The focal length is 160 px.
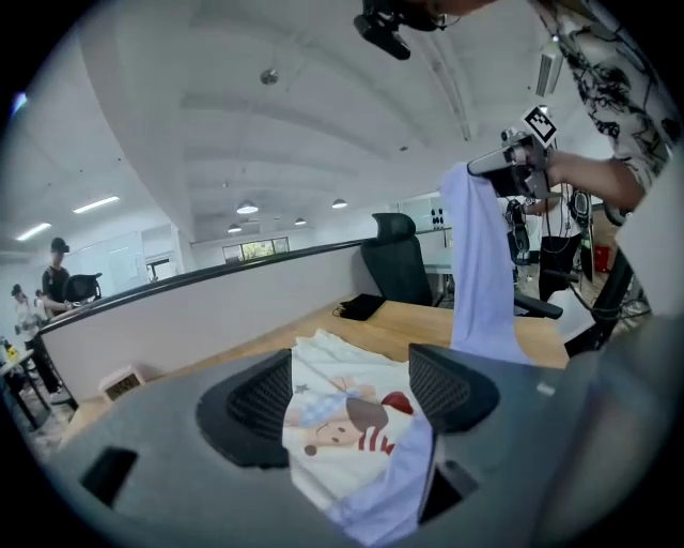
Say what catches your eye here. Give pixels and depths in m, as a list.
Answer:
- office chair (398,256): 0.861 m

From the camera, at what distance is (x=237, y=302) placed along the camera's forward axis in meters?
0.43

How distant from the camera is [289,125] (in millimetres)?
2568

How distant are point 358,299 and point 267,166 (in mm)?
4729

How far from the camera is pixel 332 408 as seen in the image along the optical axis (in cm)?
22.2

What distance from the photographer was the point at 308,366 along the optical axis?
12.77 inches

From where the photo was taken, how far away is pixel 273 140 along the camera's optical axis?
9.380 feet

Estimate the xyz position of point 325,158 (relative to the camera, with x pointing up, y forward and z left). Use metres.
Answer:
(3.241, 4.117, 0.634)

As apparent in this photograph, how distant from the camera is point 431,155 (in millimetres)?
3937

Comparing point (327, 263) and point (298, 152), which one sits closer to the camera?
point (327, 263)

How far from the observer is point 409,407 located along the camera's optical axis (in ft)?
0.66

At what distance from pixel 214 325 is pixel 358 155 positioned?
17.433 feet

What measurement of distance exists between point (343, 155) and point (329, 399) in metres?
5.28

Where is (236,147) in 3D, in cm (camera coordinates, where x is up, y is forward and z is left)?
(273.7, 263.3, 244.9)

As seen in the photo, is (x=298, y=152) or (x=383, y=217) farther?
(x=298, y=152)

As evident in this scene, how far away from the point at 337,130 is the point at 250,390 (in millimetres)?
4454

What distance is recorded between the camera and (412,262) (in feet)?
2.99

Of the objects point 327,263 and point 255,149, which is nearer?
point 327,263
